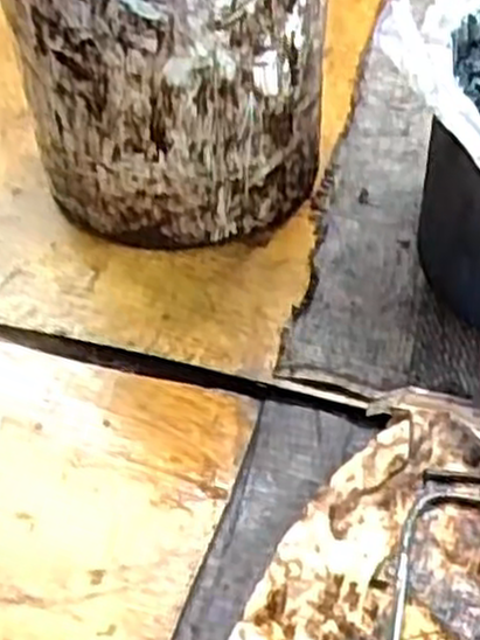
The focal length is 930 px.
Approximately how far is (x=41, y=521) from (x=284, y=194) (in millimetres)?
345

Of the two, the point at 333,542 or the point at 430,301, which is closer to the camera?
the point at 333,542

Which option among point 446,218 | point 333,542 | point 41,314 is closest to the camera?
point 333,542

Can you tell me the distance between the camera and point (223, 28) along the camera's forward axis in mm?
694

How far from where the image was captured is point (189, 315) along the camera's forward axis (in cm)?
78.1

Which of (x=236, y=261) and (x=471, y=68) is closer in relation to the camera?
(x=471, y=68)

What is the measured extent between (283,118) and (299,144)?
0.132 ft

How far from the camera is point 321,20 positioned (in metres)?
0.751

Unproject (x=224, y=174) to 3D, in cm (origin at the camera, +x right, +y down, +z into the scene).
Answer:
(-1.3, -12.4, 78.6)

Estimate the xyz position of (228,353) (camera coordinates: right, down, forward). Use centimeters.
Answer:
(-0.9, 2.6, 75.0)

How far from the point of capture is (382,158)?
0.890m

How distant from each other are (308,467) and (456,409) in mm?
116

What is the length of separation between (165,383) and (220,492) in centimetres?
10.8

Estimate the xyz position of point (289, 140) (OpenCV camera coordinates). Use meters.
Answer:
(0.042, -0.155, 0.793)

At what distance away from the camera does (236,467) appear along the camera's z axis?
694 millimetres

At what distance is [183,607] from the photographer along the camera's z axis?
62.7 cm

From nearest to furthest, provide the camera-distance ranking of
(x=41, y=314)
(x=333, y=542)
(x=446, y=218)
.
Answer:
1. (x=333, y=542)
2. (x=446, y=218)
3. (x=41, y=314)

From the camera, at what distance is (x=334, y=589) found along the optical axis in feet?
2.029

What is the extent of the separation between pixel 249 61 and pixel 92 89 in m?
0.128

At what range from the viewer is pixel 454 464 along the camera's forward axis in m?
0.663

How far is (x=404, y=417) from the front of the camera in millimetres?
667

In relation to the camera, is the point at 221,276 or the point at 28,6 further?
the point at 221,276

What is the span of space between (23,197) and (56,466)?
314mm
